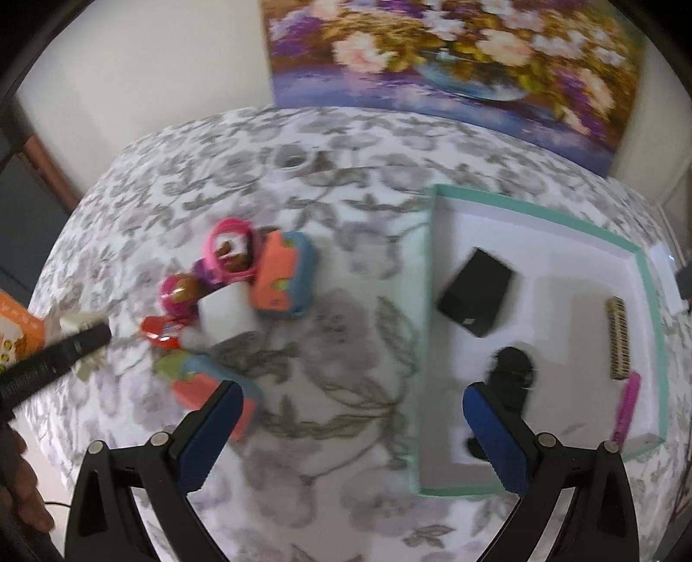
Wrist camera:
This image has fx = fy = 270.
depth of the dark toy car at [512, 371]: 5.6 in.
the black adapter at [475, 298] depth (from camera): 6.3 in.
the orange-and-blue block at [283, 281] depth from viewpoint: 7.5 in.
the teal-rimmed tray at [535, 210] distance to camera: 7.7 in.
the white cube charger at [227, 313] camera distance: 6.9 in.
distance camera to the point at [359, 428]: 6.4 in.
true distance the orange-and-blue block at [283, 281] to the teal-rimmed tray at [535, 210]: 9.2 in.
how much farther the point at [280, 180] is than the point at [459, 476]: 4.1 in.
